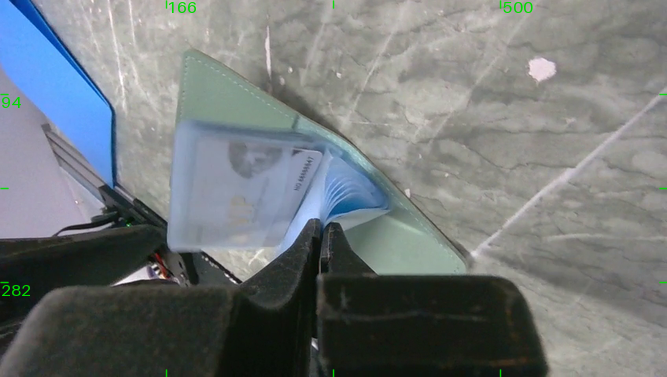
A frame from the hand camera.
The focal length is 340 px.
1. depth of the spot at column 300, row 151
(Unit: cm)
~16.1 centimetres
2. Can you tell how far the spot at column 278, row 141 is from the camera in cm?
~15.5 centimetres
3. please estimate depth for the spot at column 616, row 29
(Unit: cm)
~8.6 centimetres
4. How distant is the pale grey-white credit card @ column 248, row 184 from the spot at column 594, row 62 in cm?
~13.9 centimetres
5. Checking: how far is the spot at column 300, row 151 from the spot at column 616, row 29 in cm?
~11.9 centimetres
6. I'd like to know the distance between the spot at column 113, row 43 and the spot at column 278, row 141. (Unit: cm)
~20.6 centimetres
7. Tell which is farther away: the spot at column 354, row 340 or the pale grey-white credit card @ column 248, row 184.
The pale grey-white credit card @ column 248, row 184
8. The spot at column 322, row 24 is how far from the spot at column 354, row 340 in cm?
~13.6 centimetres
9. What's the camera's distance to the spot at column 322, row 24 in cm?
~14.0 centimetres
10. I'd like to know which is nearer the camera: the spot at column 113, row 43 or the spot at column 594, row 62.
The spot at column 594, row 62
